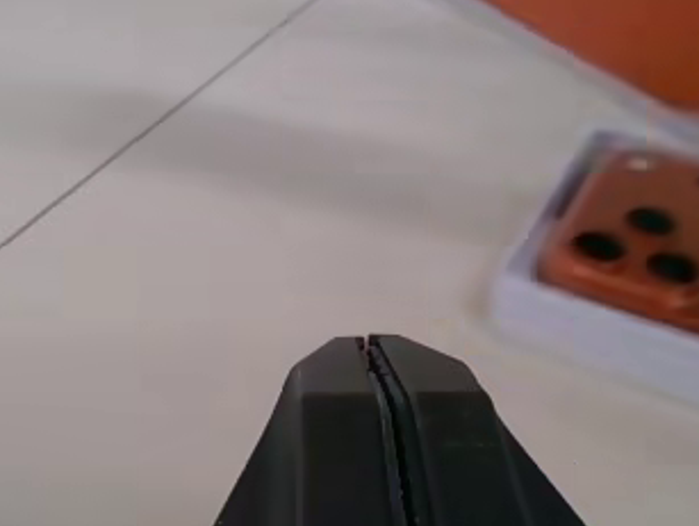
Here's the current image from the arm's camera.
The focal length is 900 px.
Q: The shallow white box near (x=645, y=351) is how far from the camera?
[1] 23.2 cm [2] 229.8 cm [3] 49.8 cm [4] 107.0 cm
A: 1
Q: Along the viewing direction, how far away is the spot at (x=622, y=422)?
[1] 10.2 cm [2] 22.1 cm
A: 2
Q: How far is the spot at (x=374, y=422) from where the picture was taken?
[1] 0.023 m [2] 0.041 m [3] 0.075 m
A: 3
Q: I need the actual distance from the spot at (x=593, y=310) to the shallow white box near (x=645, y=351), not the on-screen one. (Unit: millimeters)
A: 16 mm
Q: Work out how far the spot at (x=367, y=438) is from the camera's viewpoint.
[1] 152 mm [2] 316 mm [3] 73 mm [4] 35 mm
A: 3
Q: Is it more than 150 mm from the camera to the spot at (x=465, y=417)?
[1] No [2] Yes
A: 1
